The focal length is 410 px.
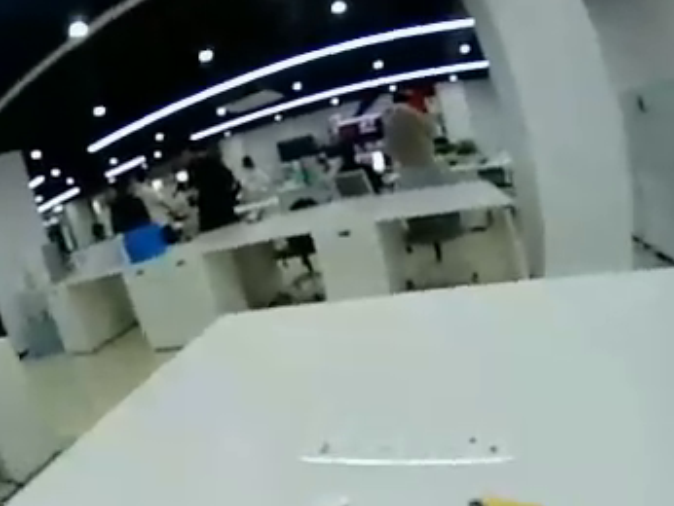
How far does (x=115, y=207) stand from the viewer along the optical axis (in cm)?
351.0

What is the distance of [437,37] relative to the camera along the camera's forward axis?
5.113 meters

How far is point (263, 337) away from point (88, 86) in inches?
165.58

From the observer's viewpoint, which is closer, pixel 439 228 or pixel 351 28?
pixel 439 228

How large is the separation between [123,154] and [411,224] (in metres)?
4.409

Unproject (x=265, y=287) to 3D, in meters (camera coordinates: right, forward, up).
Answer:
(-0.588, 3.337, -0.281)

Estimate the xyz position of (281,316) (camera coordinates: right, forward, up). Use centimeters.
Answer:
(-14.4, 104.8, -16.5)

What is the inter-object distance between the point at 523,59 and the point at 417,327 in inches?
82.32

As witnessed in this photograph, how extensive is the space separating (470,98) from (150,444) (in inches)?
238.92

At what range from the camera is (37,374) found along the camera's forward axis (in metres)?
2.902

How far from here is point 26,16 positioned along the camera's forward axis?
194.2 cm

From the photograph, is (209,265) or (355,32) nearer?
(209,265)

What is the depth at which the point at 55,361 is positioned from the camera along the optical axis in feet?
10.366

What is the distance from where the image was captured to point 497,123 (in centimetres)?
532.5

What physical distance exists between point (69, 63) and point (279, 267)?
9.400 ft

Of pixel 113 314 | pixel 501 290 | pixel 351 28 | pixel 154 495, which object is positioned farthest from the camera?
pixel 351 28

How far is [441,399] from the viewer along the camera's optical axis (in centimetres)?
56.0

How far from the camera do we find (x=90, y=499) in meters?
0.426

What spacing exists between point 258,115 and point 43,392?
4.764m

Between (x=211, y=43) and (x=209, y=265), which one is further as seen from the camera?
(x=211, y=43)

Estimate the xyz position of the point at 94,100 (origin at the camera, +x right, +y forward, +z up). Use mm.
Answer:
(-2699, 3996, 1968)

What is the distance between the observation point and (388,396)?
1.971ft

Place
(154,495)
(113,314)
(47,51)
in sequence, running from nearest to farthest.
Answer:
1. (154,495)
2. (47,51)
3. (113,314)
